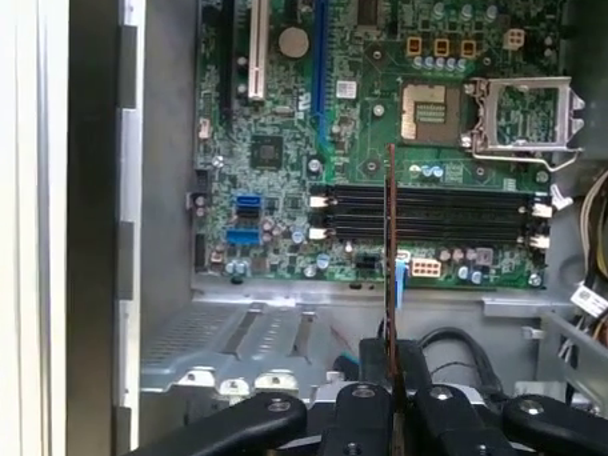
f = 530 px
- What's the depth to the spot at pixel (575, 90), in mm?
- approx. 334 millimeters
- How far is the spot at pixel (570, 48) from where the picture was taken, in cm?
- approx. 34.2 centimeters
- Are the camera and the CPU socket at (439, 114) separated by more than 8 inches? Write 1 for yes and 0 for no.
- 1
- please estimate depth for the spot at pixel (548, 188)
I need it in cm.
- approx. 35.0 centimeters
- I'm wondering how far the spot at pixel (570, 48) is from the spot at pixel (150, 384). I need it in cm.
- approx. 33.1 centimeters
